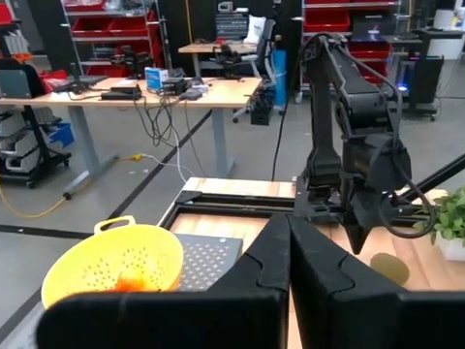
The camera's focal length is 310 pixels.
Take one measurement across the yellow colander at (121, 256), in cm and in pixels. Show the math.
Actual span ≈ 15.2 cm
Endpoints: (52, 266), (182, 248)
Apparent span = √((182 − 52)² + (266 − 248)²) = 131 px
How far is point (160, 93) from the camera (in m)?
2.14
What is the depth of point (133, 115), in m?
4.09
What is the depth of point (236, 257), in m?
0.47
